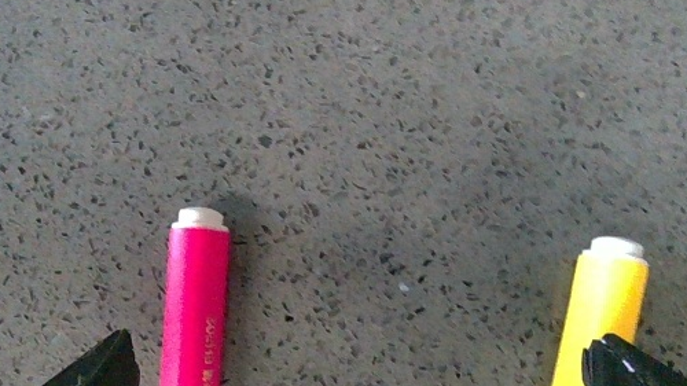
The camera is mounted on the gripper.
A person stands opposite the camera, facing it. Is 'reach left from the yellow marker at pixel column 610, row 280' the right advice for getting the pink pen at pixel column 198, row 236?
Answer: No
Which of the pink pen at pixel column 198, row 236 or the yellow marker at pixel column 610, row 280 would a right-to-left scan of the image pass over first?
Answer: The yellow marker
